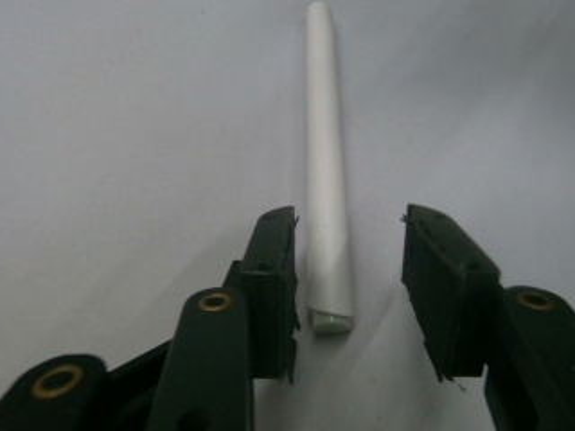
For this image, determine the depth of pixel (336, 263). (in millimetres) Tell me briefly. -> Pixel (336, 263) appears at a camera distance of 116 millimetres.
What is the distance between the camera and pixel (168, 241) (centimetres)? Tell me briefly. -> The camera sees pixel (168, 241) at a depth of 12.7 centimetres.
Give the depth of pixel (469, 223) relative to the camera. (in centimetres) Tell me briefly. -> Relative to the camera, pixel (469, 223) sits at a depth of 12.9 centimetres.
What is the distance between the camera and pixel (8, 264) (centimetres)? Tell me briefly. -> Along the camera's viewing axis, pixel (8, 264) is 12.3 centimetres out.
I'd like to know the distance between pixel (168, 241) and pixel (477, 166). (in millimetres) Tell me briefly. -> The actual distance between pixel (168, 241) and pixel (477, 166) is close to 113 millimetres.
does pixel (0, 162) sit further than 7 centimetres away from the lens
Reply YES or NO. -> YES
